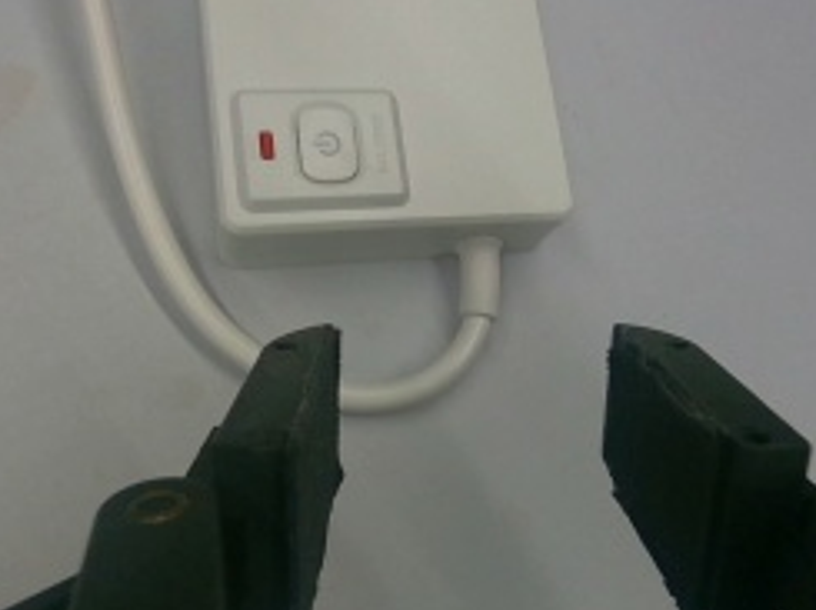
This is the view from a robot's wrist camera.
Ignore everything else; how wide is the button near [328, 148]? 1.3 centimeters
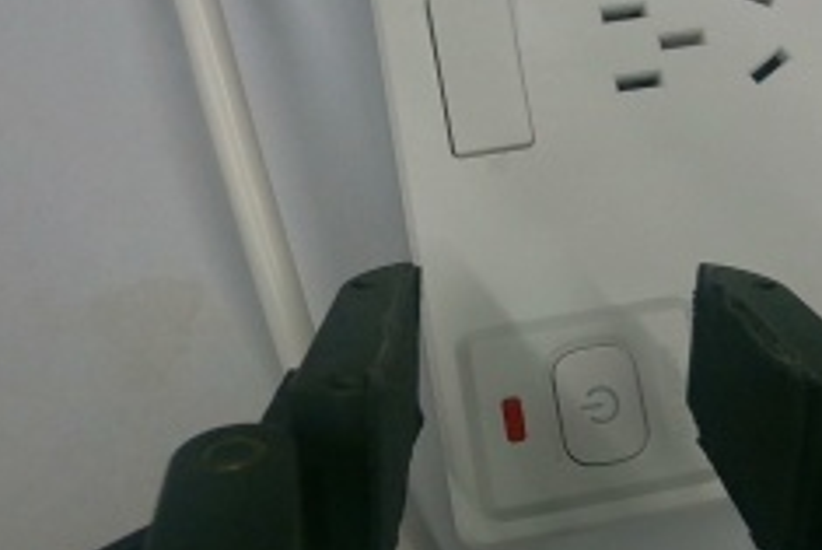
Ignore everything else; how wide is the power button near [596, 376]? 1.3 centimeters
